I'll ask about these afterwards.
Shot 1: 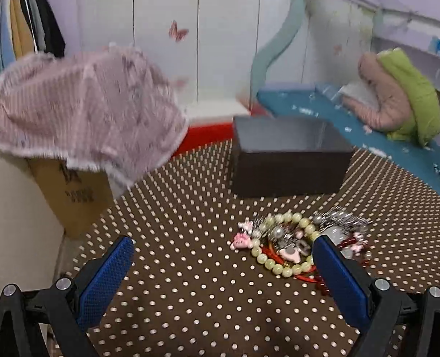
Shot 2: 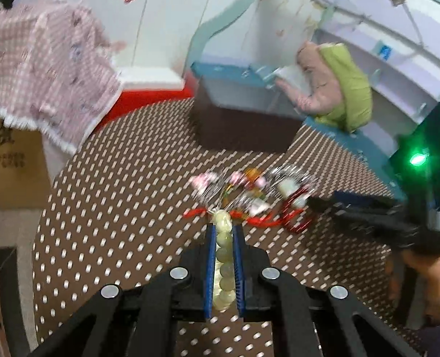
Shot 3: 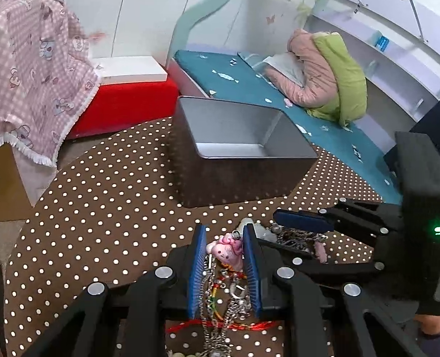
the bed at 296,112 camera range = 120.4 cm
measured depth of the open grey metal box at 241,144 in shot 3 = 30.7 cm
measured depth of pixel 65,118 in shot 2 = 58.3 cm
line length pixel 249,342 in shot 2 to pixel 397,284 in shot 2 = 17.1 cm
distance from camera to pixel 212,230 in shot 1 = 23.0 cm
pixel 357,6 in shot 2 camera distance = 107.8 cm
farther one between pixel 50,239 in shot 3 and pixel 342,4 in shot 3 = pixel 342,4 in shot 3
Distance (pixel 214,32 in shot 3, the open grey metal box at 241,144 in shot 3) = 137.8 cm
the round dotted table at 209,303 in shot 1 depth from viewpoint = 16.6 cm
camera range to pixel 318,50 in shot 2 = 120.1 cm
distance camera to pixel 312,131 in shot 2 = 44.7 cm
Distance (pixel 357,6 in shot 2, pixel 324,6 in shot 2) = 41.8 cm
